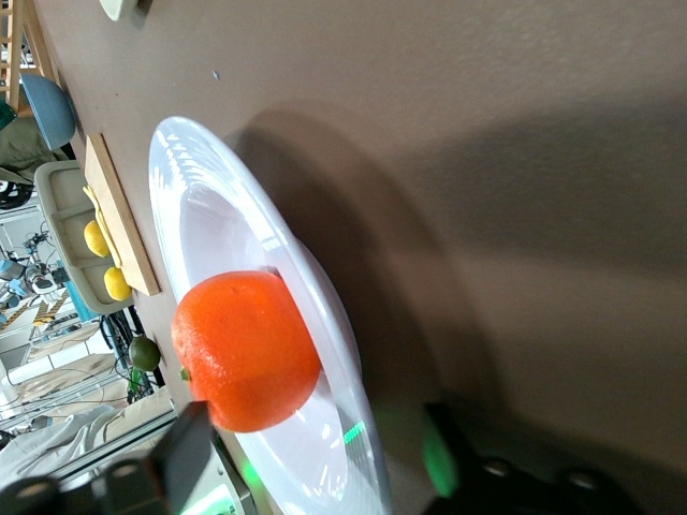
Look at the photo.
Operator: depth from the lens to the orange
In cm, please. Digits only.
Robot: 16.7
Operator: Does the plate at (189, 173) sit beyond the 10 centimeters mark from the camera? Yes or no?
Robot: yes
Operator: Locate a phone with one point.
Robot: phone not found
